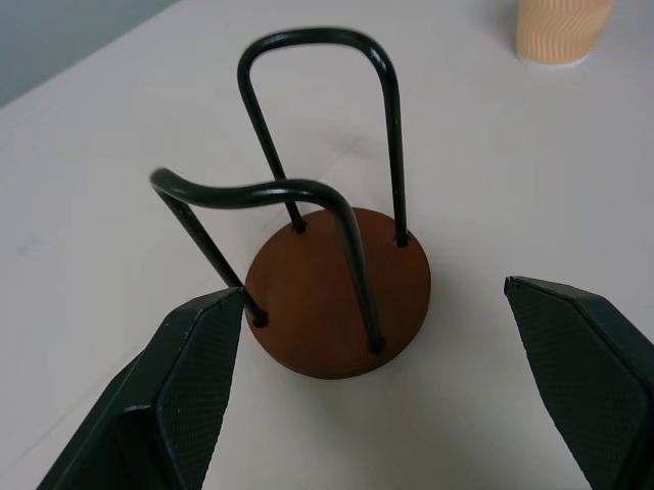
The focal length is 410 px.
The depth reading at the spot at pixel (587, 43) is 28.1 centimeters.
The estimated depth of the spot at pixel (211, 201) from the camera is 9.9 centimeters.
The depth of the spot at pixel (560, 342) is 8.0 centimeters.
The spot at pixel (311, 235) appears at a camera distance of 22.6 centimeters.
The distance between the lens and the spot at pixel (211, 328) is 8.0 centimeters.
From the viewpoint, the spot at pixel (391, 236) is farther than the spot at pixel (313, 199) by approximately 11.0 centimeters.
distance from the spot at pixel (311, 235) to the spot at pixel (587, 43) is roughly 24.3 centimeters
